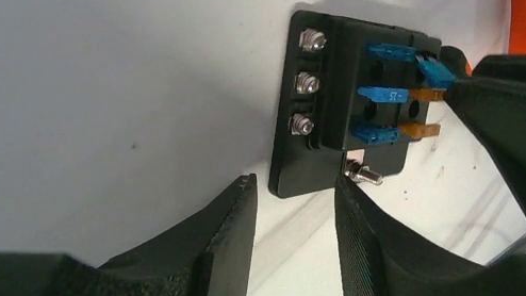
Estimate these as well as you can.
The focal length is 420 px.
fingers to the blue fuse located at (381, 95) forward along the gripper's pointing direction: 2.4 centimeters.
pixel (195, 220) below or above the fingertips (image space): Below.
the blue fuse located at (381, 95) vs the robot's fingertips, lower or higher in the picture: Higher.
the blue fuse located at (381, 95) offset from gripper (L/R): Right 3.8 centimeters.
